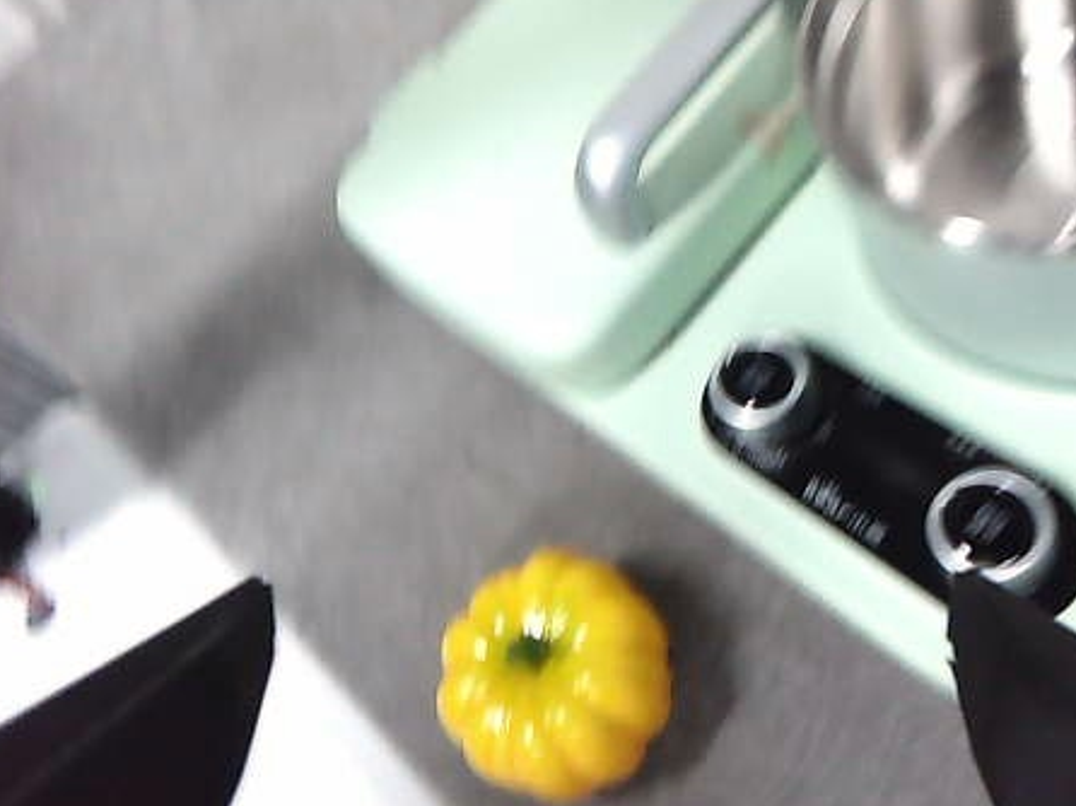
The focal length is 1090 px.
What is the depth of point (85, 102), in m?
0.720
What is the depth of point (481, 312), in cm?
39.8
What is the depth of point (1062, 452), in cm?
32.5
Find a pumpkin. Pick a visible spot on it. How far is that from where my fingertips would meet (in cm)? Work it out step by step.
Where the fingertips would meet: pixel (618, 610), depth ≈ 12.3 cm
Pumpkin: pixel (551, 672), depth ≈ 35.9 cm
Forward = object depth - fingertip depth = 35.9 - 12.3 = 23.6 cm
Right of the fingertips ≈ -2.0 cm
Down from the fingertips ≈ 7.7 cm
Straight-line distance = √(forward² + right² + down²) = √(23.6² + (-2.0)² + 7.7²) = 24.9 cm
